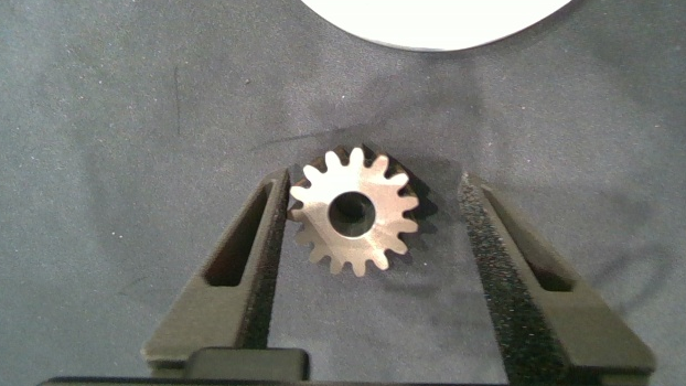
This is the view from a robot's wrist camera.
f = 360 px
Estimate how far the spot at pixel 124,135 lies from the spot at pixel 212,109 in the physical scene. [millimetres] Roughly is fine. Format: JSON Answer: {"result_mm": 37}
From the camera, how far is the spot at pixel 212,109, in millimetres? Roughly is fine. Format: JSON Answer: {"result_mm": 136}
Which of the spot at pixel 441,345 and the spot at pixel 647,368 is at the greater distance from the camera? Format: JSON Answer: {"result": "spot at pixel 441,345"}
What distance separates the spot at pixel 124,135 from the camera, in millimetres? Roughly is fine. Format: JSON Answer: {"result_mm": 139}
